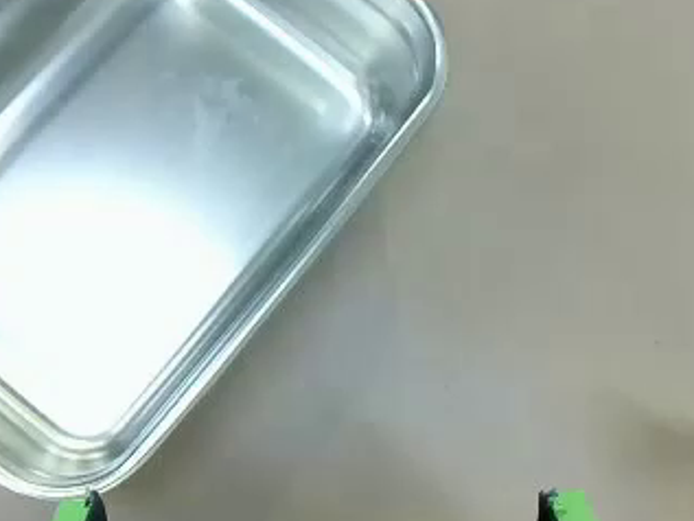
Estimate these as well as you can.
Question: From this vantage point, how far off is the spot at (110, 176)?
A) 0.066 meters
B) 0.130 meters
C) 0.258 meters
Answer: C

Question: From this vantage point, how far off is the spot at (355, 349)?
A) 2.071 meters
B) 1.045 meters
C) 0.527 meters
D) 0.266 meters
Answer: D

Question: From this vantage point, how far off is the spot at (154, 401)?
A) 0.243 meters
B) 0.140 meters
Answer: A

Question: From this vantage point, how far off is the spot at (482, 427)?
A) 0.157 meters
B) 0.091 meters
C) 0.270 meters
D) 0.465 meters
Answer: C

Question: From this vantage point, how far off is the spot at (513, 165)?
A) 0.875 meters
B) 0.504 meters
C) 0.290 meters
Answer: C

